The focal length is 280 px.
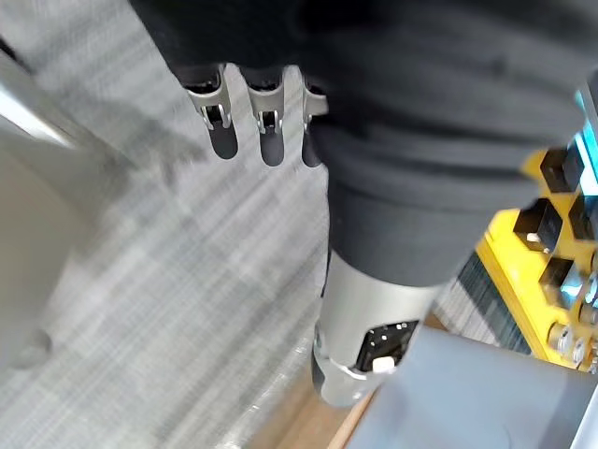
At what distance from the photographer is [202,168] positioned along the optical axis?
53.7 cm

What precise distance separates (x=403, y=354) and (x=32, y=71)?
575mm

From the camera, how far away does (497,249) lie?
0.65 metres

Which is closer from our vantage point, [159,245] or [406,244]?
[406,244]

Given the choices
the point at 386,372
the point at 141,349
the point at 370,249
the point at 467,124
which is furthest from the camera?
the point at 141,349

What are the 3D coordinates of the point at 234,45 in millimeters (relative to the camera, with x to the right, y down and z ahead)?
(-19, -48, 72)

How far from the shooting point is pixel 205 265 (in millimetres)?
544

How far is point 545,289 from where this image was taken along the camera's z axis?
74.3 cm

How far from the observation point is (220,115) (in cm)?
15.8

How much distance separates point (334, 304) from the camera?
3.64 inches

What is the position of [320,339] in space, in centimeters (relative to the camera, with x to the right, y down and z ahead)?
(0.5, 4.3, 11.3)

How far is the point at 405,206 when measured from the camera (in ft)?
0.20

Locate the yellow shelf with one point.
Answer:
(524, 272)

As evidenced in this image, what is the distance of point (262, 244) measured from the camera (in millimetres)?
595

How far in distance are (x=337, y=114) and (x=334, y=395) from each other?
0.394ft

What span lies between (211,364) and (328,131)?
58.8cm

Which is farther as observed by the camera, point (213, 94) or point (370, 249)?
point (213, 94)
